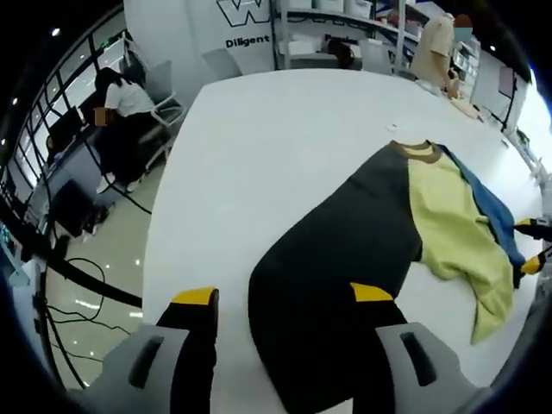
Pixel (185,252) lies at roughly 0.186m from the camera.
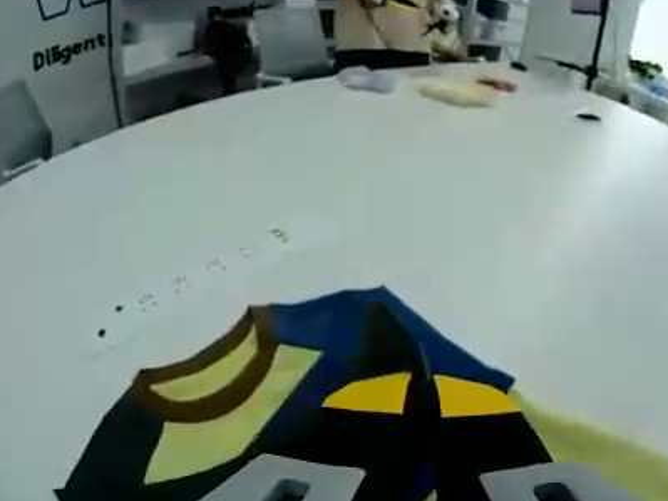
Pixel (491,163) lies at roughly 0.547m from the camera.
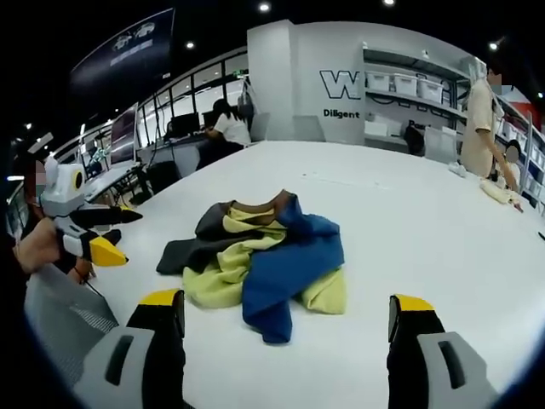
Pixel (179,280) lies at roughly 0.231m from the camera.
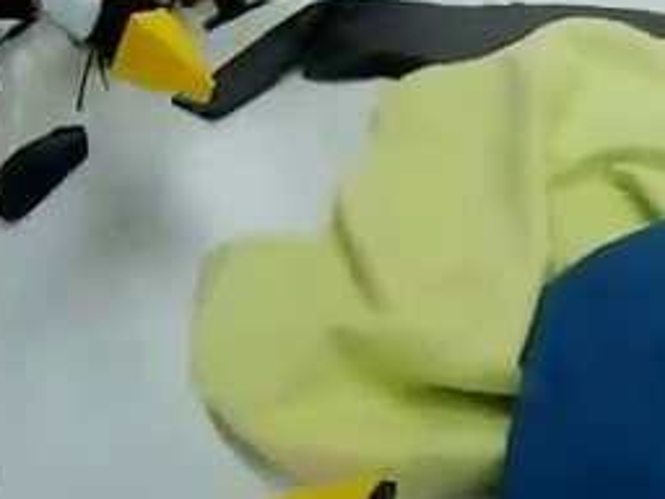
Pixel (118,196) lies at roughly 0.344m from the camera.
